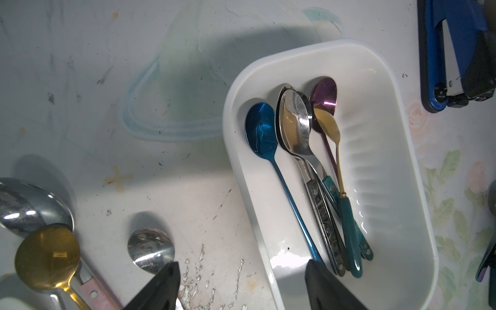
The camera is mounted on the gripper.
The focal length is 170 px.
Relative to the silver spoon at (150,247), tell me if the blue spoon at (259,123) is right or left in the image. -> right
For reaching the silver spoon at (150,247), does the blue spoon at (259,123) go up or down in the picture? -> down
